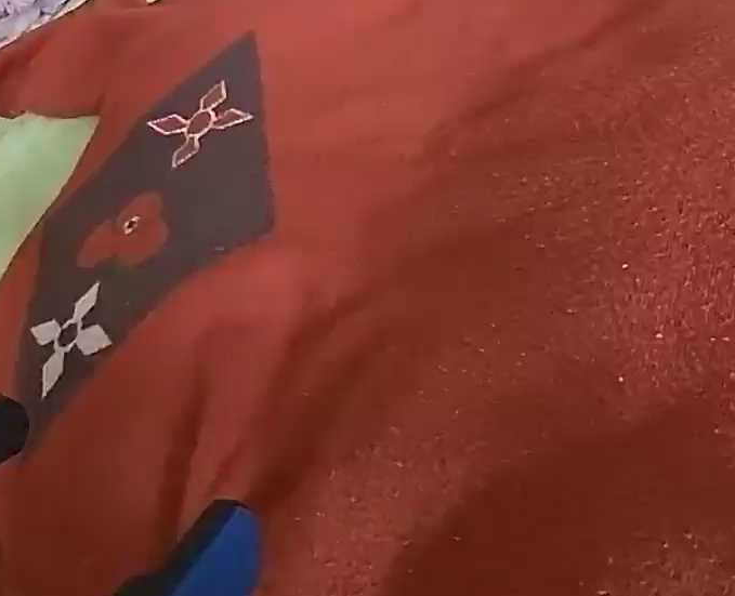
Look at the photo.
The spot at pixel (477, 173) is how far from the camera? The range from the camera to the spot at pixel (477, 173) is 0.220 m.
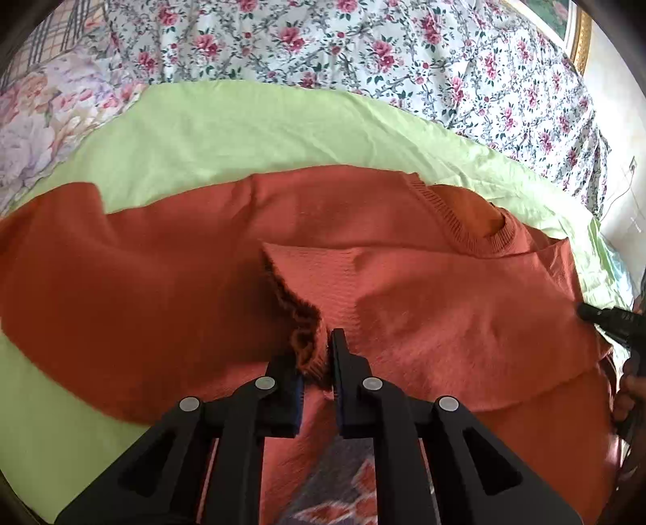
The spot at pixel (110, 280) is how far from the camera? The range from the camera to the spot at pixel (110, 280) is 0.126 m.
